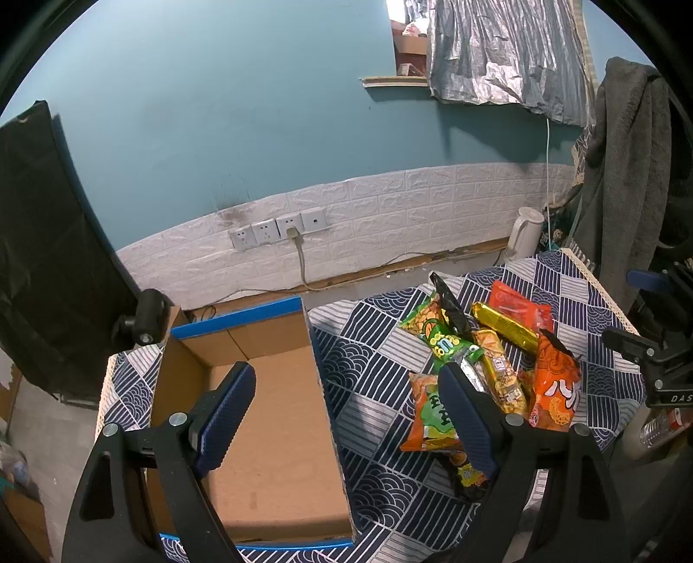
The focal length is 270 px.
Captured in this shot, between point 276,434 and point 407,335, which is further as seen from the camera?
point 407,335

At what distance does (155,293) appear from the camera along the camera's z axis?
0.882 metres

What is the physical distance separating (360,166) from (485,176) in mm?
504

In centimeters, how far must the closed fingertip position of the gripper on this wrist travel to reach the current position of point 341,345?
29.2

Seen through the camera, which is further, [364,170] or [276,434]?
[364,170]

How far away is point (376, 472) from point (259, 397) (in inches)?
8.25

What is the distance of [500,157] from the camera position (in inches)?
31.50

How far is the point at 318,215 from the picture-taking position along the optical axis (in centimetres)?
86.6

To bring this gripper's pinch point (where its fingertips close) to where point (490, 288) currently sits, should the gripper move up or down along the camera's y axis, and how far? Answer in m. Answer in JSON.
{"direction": "up", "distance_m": 0.042}

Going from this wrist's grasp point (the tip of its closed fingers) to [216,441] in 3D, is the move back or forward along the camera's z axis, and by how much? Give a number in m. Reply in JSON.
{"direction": "back", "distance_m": 0.060}

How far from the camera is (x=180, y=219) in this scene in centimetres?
75.6

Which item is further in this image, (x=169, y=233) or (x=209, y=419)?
(x=169, y=233)

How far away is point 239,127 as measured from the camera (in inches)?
24.05

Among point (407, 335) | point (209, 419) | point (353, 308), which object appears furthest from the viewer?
point (353, 308)

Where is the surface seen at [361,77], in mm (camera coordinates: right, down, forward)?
(46, -606, 571)

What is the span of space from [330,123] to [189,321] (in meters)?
0.969

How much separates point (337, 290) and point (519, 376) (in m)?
0.789

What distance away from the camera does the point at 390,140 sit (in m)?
0.724

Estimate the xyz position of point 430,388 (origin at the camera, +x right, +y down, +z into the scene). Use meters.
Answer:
(0.101, 0.113, 0.287)

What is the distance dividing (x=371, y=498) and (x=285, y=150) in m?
0.829

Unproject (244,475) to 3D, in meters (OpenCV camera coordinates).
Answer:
(-0.139, 0.255, 0.284)

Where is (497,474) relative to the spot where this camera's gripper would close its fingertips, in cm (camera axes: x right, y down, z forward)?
(4.3, 1.6, -7.9)

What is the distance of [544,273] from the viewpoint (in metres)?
0.471

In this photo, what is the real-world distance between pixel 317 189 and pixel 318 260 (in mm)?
280

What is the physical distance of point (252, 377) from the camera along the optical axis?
108mm

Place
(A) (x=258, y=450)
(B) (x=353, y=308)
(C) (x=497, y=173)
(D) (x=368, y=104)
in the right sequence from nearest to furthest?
(A) (x=258, y=450) → (B) (x=353, y=308) → (D) (x=368, y=104) → (C) (x=497, y=173)

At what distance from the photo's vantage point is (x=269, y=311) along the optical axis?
36.3 centimetres
